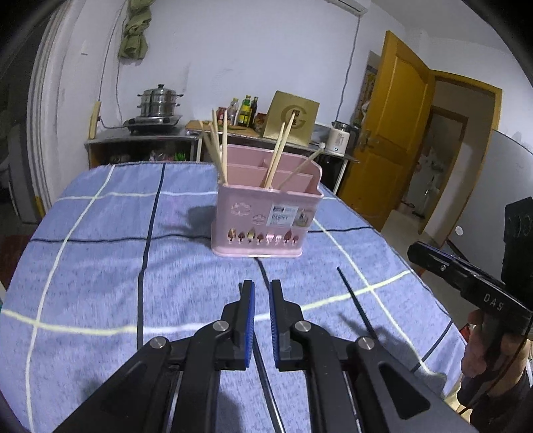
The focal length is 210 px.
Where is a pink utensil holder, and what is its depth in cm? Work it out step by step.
Position in the image: (258, 221)
Edge pixels: (216, 198), (315, 213)
Size in pixels = sqrt((315 - 216)^2 + (213 - 198)^2) = 100 px
True size: about 13.8 cm
Distance = focal length * true size / size in pixels = 210 * 13.8 / 100 = 29.0 cm
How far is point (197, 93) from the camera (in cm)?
121.1
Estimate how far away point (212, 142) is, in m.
0.216
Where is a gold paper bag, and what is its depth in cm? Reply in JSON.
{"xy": [283, 104], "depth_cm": 102.7}
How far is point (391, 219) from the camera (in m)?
2.537
